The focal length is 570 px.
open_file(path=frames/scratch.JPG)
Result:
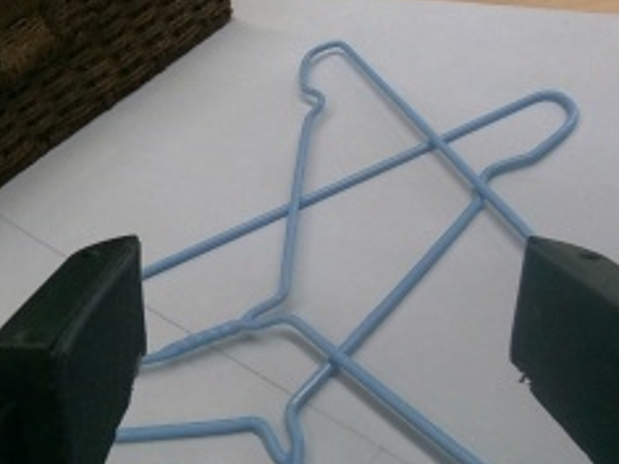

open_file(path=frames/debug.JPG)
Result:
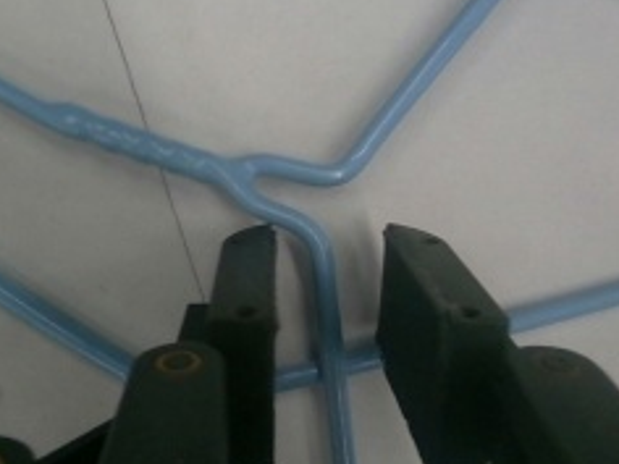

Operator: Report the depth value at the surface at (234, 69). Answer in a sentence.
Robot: From the viewpoint of this photo, the surface at (234, 69) is 11.1 cm away.
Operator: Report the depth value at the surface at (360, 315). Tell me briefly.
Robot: The surface at (360, 315) is at a depth of 11.5 cm.
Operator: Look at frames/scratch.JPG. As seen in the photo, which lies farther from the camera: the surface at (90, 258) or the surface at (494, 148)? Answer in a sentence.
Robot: Of the surface at (90, 258) and the surface at (494, 148), the one farther from the camera is the surface at (494, 148).
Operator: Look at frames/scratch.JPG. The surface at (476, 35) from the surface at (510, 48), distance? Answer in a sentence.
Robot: The Euclidean distance from the surface at (476, 35) to the surface at (510, 48) measures 2.7 cm.
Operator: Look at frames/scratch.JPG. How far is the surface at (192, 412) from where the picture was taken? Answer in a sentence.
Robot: The surface at (192, 412) lies at roughly 20.9 cm from the camera.
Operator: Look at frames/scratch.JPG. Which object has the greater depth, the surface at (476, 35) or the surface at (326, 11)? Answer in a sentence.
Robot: Given the surface at (476, 35) and the surface at (326, 11), the farther one from the lens is the surface at (326, 11).
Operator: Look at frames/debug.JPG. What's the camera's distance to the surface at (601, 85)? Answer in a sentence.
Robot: The estimated depth of the surface at (601, 85) from the camera is 12.2 cm.
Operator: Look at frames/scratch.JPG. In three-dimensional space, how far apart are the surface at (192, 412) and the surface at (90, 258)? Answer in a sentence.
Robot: The Euclidean distance from the surface at (192, 412) to the surface at (90, 258) measures 13.7 cm.
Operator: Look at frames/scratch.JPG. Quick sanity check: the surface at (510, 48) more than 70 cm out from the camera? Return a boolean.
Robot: False
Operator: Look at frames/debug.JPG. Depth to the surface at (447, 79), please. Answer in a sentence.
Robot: From the lens, the surface at (447, 79) is about 11.8 cm away.
